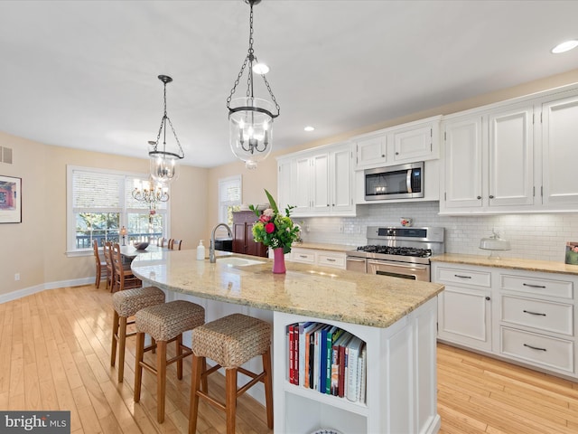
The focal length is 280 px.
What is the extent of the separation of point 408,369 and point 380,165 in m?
2.69

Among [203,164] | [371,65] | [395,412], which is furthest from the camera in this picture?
[203,164]

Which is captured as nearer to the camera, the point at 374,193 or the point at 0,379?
the point at 0,379

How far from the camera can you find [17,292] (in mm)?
4730

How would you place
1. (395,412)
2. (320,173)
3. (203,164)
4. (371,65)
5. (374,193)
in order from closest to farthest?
1. (395,412)
2. (371,65)
3. (374,193)
4. (320,173)
5. (203,164)

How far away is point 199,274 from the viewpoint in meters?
2.04

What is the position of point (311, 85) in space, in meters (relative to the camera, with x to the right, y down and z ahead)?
(0.23, -1.37, 2.92)

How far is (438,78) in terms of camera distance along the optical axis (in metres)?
2.76

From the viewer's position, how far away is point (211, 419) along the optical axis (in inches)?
73.9

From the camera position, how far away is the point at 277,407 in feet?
4.68

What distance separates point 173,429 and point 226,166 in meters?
5.89

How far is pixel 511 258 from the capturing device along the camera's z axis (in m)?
2.96

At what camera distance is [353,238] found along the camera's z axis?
4363 millimetres

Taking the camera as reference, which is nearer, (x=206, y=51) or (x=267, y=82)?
(x=206, y=51)

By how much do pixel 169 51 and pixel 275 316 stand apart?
89.4 inches

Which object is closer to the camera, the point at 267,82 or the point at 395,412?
the point at 395,412

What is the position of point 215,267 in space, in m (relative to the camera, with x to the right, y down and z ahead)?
(-0.62, 0.42, 2.36)

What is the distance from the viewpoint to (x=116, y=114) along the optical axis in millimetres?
3697

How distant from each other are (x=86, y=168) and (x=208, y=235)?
10.3 ft

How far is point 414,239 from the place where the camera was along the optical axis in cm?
358

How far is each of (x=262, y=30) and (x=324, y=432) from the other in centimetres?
264

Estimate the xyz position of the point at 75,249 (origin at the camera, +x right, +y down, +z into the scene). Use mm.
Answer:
(-4275, 642, 5605)

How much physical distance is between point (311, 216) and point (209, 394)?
9.82 feet
